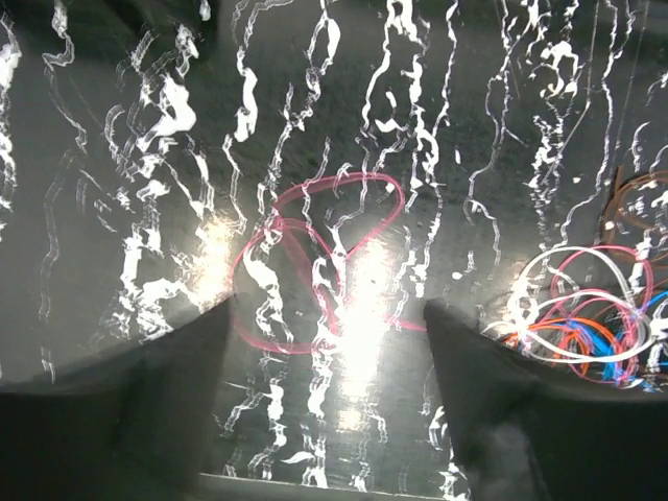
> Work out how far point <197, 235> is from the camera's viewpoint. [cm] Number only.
31.6
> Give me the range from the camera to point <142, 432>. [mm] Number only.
77
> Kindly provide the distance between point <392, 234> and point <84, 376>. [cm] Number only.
27.2
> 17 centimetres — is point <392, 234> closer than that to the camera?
No.
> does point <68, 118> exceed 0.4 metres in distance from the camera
No.
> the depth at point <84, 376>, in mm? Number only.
73
